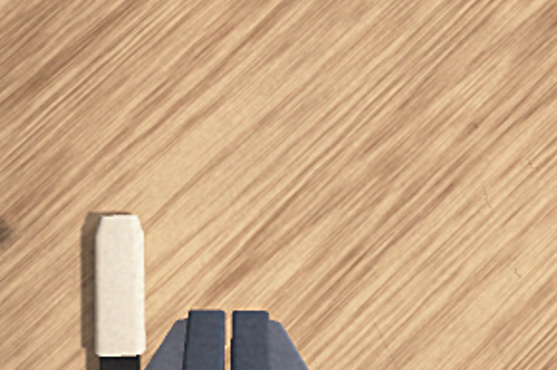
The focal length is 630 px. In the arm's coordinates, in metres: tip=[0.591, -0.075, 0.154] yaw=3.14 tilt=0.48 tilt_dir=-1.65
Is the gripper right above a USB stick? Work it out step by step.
USB stick: pixel (120, 301)
Where the gripper would land: (219, 263)
Offset right in the image: about -0.029 m
Offset up in the image: about -0.011 m
Image right, in the arm's axes = (cos(yaw), sin(yaw)) = (cos(3.14), sin(3.14)) = (-1.000, 0.002)
Image up, in the arm's axes = (-sin(yaw), cos(yaw)) = (-0.002, -1.000)
Move = offset right * image right + offset up * image up = -0.029 * (-1.000, 0.002) + (-0.011) * (-0.002, -1.000) = (0.029, 0.011) m
New position = tip + move = (0.591, -0.075) + (0.029, 0.011) = (0.620, -0.064) m
Distance to move = sqrt(0.029^2 + 0.011^2) = 0.031 m
Lined up (within 0.02 m)? 0.031 >= 0.02, so no
